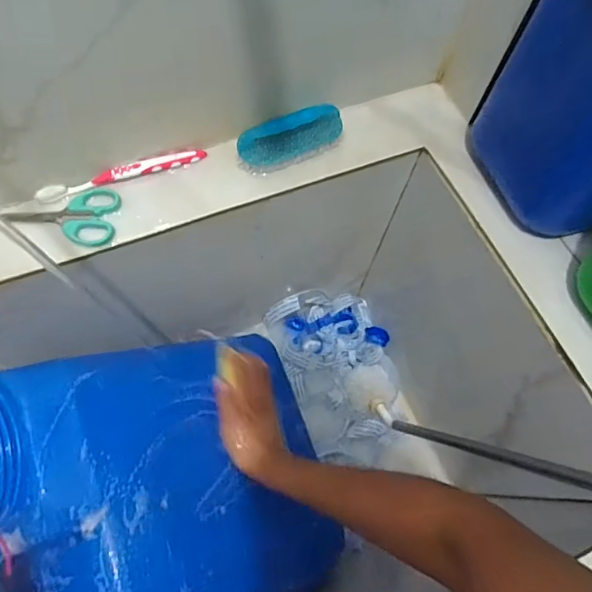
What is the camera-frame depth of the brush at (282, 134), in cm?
53.6
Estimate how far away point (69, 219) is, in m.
0.493
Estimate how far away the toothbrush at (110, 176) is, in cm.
52.5
